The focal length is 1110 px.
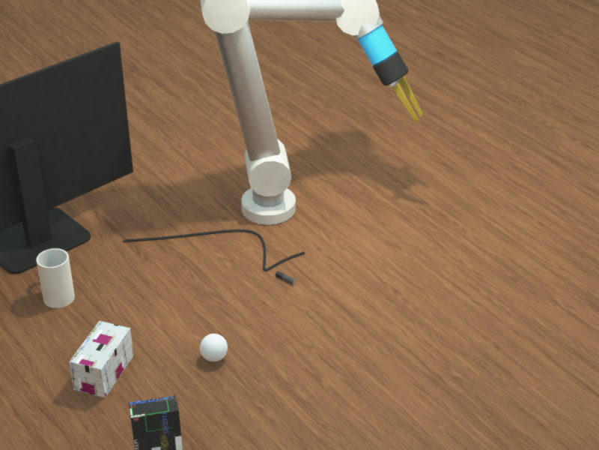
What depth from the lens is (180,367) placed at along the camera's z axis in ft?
7.48

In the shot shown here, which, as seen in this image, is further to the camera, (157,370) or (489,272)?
(489,272)

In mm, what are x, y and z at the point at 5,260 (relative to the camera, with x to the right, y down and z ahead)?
(-674, 82, 2552)

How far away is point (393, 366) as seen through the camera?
7.485ft

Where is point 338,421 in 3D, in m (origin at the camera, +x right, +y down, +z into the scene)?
(0.076, 0.379, 2.157)

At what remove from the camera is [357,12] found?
2.53 meters

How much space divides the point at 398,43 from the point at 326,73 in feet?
0.98

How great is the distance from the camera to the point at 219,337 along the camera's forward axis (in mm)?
2275

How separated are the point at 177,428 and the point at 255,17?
934 mm

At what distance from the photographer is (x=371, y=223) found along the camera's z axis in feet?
8.81

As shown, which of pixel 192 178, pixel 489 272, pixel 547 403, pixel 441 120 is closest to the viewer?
pixel 547 403

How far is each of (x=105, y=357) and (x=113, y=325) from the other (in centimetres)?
9.6

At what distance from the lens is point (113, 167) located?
2.69 m

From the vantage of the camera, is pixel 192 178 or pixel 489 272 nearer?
pixel 489 272

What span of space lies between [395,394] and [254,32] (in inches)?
64.73

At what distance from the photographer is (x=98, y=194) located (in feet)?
9.14

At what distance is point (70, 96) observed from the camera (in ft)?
8.22

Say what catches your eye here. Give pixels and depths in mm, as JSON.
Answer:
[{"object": "ball", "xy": [213, 347], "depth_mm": 2257}, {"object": "monitor", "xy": [58, 151], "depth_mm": 2551}]
